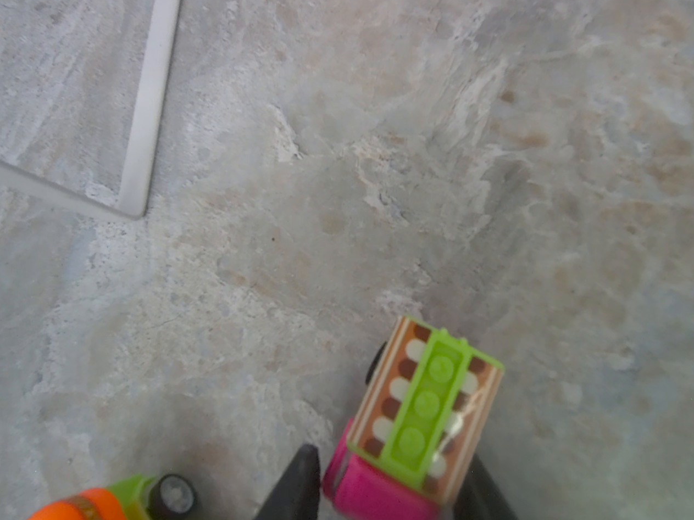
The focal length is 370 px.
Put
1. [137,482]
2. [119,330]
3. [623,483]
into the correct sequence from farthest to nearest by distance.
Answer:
[119,330], [137,482], [623,483]

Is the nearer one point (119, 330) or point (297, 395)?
point (297, 395)

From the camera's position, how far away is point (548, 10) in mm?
122

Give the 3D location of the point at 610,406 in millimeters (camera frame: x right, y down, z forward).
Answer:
(71, 37, 94)

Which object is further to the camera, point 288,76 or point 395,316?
point 288,76

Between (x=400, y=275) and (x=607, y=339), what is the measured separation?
6.2 cm

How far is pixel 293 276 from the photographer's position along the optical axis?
0.416ft

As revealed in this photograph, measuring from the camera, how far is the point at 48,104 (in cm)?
17.6

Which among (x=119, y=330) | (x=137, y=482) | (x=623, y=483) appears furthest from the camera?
(x=119, y=330)

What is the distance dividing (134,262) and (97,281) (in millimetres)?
16

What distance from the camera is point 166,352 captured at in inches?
5.25

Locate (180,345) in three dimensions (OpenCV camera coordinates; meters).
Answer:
(-0.055, 0.027, 0.132)

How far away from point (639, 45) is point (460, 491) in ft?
0.450

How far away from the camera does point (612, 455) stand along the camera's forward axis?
9.1 centimetres

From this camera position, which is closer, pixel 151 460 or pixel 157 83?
pixel 151 460

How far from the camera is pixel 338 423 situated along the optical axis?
11.3 cm

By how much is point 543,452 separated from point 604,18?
0.132m

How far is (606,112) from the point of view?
0.110 metres

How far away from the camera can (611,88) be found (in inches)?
4.36

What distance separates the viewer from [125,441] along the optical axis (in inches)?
5.13

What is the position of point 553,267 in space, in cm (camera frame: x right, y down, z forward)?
(6.2, 0.2, 10.5)

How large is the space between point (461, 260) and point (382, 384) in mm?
50

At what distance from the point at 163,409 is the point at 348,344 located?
65 millimetres
